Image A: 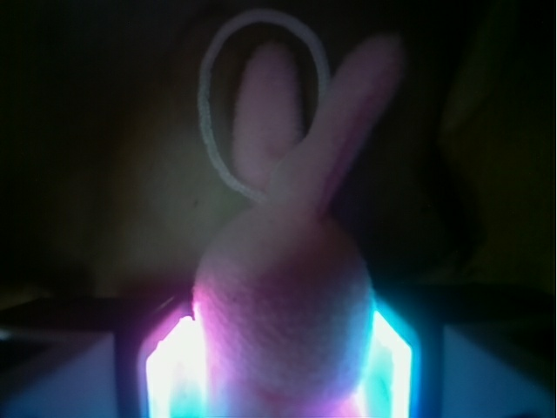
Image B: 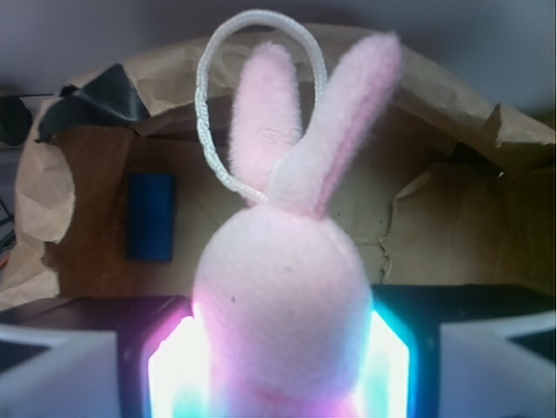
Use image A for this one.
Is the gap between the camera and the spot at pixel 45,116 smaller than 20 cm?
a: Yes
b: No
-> a
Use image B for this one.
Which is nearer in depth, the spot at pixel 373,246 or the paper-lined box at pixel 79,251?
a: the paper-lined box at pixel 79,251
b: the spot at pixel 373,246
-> a
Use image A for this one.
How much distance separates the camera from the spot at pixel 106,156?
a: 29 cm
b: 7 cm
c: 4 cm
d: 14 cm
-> b
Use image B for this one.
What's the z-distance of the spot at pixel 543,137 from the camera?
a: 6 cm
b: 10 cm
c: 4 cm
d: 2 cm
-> b
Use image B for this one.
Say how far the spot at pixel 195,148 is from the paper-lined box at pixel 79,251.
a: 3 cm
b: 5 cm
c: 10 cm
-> c
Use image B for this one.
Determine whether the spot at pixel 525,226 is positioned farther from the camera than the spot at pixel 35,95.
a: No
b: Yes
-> a
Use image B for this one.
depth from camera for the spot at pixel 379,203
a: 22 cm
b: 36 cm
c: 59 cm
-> a
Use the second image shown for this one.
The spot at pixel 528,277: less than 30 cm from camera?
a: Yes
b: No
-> a
